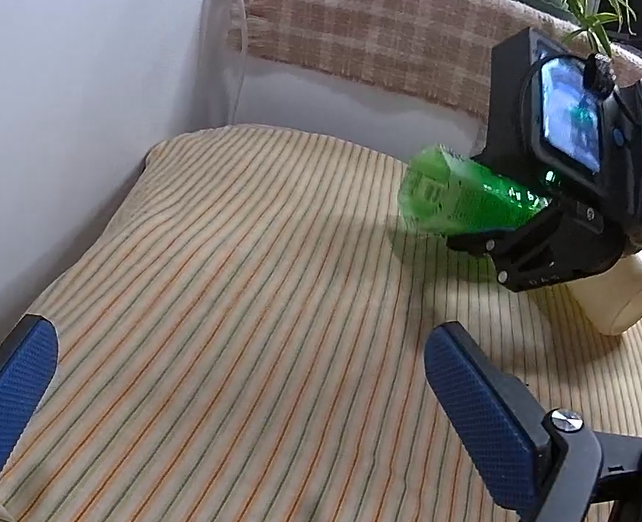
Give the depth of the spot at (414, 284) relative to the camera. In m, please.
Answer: Roughly 0.309 m from the viewpoint.
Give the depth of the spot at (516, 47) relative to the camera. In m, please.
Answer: Roughly 0.187 m from the viewpoint.
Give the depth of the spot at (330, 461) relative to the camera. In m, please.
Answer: Roughly 0.195 m from the viewpoint.
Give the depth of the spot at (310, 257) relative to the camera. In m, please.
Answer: Roughly 0.304 m from the viewpoint.
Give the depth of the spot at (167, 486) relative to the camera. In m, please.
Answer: Roughly 0.164 m from the viewpoint.
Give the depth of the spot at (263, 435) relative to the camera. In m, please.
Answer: Roughly 0.197 m from the viewpoint.
